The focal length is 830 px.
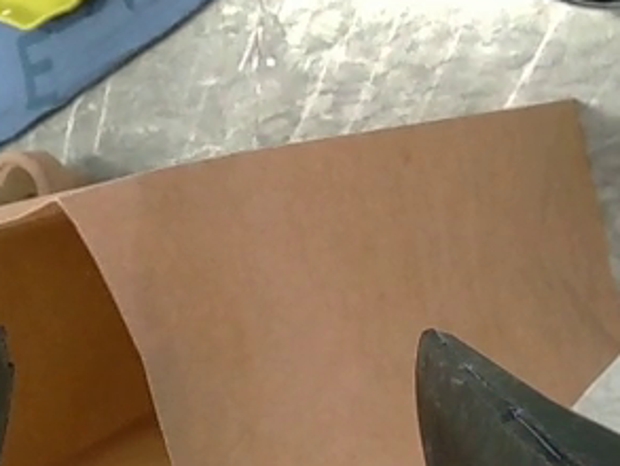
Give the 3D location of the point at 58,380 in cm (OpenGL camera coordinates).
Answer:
(-13.6, -7.9, -43.7)

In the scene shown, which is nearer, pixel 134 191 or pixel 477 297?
pixel 134 191

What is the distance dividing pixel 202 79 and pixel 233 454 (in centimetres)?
38.8

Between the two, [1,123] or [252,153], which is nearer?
[252,153]

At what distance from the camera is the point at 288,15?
1.571 feet

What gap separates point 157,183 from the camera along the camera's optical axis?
16.0 centimetres

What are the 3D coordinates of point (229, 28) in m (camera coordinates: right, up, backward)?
(-0.049, 0.123, -0.504)

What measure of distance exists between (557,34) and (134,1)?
27.4 cm

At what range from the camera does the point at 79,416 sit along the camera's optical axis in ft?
1.462

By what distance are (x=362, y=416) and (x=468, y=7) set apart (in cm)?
27.1

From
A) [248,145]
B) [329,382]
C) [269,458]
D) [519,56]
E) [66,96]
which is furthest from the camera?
[66,96]

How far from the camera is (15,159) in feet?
1.754

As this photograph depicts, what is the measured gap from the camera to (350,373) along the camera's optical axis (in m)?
0.208

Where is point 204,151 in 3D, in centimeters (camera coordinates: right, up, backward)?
(-6.8, 5.2, -52.9)

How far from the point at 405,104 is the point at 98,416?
0.240m

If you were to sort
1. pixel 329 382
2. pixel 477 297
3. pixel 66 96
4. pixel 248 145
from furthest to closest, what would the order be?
1. pixel 66 96
2. pixel 248 145
3. pixel 477 297
4. pixel 329 382

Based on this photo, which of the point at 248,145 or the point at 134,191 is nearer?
the point at 134,191

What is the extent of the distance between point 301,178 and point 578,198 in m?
0.214

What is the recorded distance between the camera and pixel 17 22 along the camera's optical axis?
576 millimetres

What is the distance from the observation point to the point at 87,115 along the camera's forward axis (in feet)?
1.914

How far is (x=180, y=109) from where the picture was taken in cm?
53.4

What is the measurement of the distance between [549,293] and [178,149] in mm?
284

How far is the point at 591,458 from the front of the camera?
0.296ft
